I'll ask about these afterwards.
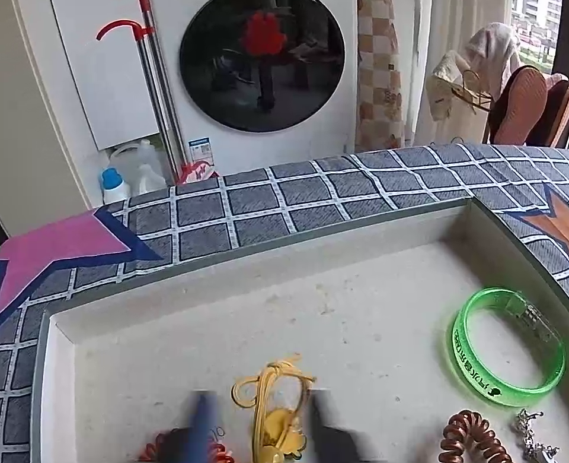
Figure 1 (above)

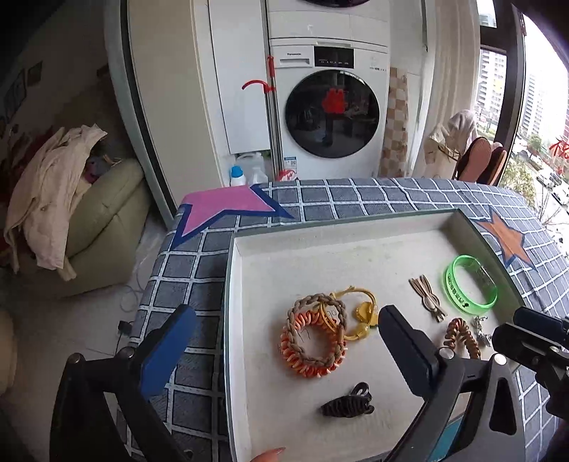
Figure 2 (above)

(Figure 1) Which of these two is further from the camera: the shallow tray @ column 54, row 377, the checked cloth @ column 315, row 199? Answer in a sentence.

The checked cloth is further away.

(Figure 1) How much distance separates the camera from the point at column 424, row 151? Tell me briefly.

14 inches or so.

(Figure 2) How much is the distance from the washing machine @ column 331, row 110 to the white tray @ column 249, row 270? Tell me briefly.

~40 inches

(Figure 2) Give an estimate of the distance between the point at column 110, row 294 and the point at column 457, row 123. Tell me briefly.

roughly 71 inches

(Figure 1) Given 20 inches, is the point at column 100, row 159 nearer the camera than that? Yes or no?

No.

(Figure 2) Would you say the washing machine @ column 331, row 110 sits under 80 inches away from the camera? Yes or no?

Yes.

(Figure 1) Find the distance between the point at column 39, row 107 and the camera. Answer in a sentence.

The depth is 25 inches.

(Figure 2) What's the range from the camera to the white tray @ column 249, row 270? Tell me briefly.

Looks like 9 inches.

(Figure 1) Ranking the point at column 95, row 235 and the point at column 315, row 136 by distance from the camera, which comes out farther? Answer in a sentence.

The point at column 315, row 136 is further.

